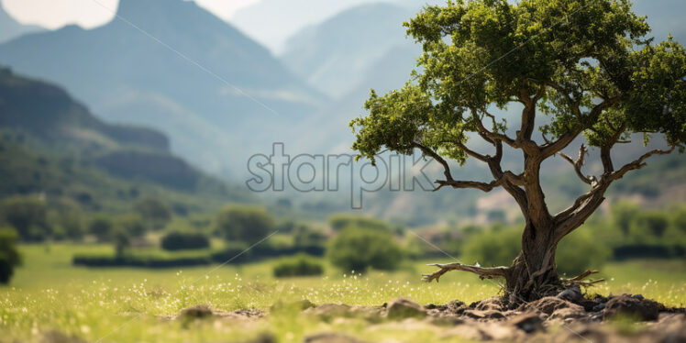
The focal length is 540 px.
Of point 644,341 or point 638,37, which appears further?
point 638,37

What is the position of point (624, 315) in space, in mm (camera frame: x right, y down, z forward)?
(7446, 3826, 14391)

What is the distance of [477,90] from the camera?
17.5 meters

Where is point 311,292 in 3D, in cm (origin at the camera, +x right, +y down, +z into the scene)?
(-134, 511, 2300)

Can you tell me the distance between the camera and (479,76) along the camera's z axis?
1744cm

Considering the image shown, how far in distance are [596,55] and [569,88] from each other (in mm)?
1373

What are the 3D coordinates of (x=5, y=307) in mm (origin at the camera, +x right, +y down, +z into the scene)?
(-11781, 4747, 18938)

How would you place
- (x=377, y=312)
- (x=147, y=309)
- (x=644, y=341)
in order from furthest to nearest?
(x=147, y=309) > (x=377, y=312) > (x=644, y=341)

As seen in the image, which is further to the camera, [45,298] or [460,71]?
[45,298]

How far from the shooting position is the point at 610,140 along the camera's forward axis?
776 inches

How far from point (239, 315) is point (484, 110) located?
1063cm

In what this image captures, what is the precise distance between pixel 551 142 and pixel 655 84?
3794 millimetres

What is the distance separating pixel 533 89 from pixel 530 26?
3046mm

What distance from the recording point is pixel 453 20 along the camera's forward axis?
18734 millimetres

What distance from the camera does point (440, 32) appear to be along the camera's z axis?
19.4 m

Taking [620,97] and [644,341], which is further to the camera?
[620,97]

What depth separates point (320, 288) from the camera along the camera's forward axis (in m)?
24.2

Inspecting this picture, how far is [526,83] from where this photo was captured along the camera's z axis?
18.6 m

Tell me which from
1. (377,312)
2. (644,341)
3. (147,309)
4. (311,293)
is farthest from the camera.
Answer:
(311,293)

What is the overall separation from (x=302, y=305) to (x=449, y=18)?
10.7 meters

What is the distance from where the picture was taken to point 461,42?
1827cm

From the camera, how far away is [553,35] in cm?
1758

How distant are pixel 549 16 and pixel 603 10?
76.6 inches
